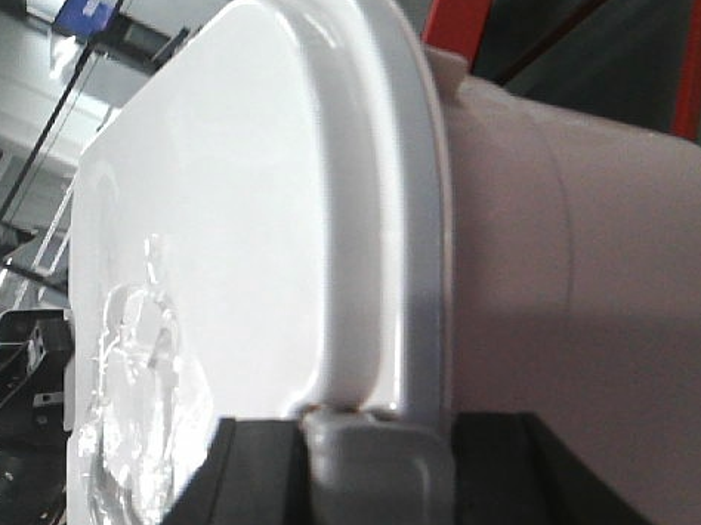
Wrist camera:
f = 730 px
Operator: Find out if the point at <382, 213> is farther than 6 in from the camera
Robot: no
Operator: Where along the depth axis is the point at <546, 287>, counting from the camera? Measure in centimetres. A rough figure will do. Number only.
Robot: 13
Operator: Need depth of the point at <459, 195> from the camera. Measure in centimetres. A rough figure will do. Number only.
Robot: 12
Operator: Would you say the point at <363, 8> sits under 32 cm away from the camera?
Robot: yes
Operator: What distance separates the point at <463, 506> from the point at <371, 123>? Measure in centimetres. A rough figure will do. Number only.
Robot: 6
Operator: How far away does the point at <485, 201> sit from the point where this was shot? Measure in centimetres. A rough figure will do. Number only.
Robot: 12
